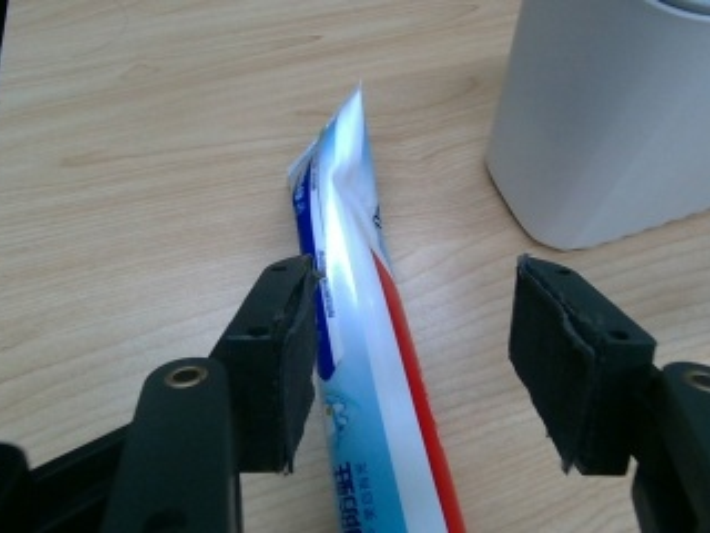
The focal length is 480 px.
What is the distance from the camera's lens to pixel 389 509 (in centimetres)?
12.4

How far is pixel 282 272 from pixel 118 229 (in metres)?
0.15

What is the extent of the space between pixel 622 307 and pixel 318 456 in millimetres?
133

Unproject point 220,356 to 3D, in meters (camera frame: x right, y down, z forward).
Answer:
(-0.020, 0.014, 0.073)

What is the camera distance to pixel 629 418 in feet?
0.23

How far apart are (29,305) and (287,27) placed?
0.20 m

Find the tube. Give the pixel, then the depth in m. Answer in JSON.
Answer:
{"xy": [362, 334], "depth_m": 0.144}

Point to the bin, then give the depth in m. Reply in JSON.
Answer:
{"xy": [675, 123], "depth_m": 0.134}

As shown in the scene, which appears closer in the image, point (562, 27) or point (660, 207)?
point (562, 27)

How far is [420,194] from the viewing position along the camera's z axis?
8.69 inches

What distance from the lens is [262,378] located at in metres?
0.07

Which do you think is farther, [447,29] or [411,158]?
[447,29]

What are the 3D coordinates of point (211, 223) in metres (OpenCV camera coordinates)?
(-0.064, -0.019, 0.216)

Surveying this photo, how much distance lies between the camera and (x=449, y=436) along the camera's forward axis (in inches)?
6.65

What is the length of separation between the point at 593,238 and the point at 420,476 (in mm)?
121

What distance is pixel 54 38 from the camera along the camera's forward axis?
0.28 m

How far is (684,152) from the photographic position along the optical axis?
15.1 centimetres

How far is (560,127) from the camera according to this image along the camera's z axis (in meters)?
0.16

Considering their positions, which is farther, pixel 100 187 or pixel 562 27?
pixel 100 187
